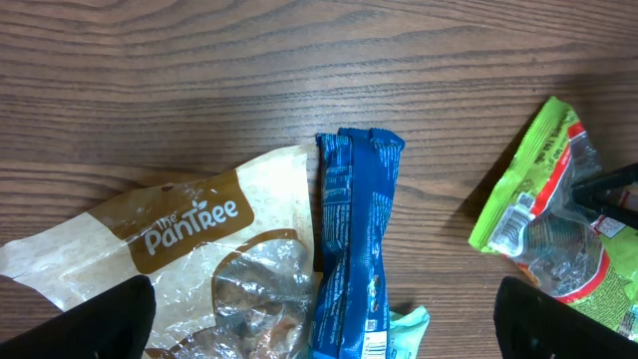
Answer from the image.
Would a 14 centimeters advance of the TCP along its approach vector fall short of the beige snack pouch?
No.
What two moves in the plane normal to the approach direction would put the TCP in line with the teal packet located at 409,325?
Shift it 6.5 centimeters to the right and 12.6 centimeters down.
For this frame, decide whether the end effector is aligned with the beige snack pouch to within 4 centimeters.
No.
distance camera the teal packet located at 409,325
I'd estimate 23.5 centimeters.
